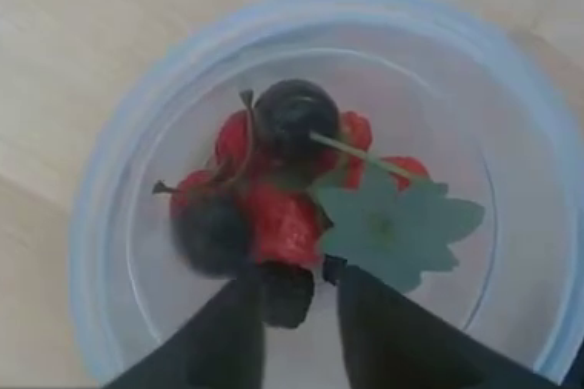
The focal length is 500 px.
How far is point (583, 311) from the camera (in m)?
0.103
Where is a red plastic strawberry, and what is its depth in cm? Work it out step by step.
Pixel: (280, 209)
Opposite edges: (280, 190), (284, 262)
Size in the image = √((284 - 280)² + (262 - 190)²) = 72 px
Physical size ≈ 1.9 cm
Distance from the camera = focal length · physical size / size in the image = 500 · 1.9 / 72 = 13.2 cm
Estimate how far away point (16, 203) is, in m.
0.165
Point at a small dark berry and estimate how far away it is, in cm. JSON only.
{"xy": [277, 299], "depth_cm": 13.8}
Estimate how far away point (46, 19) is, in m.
0.159
